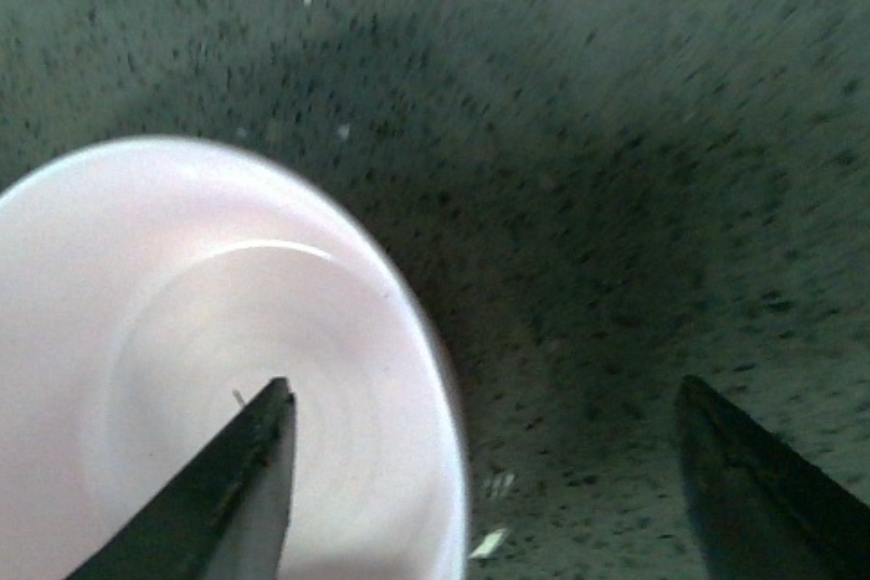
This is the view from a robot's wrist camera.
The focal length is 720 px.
up/down move to align with the small white scrap at (490, 543) (tool frame): down: 5.4 cm
the bowl at (146, 278) along-axis offset from the fingertips: 5.9 cm
the bowl at (146, 278) L-R distance from jaws: left: 7.0 cm
the small white scrap at (490, 543) sideways correction: right: 0.6 cm
